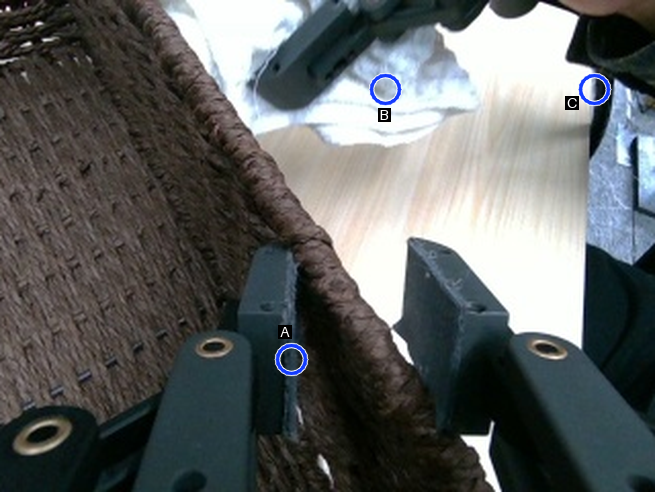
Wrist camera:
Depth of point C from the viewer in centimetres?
34.4 centimeters
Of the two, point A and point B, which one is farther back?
point B
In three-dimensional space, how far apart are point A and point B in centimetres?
11.8 centimeters
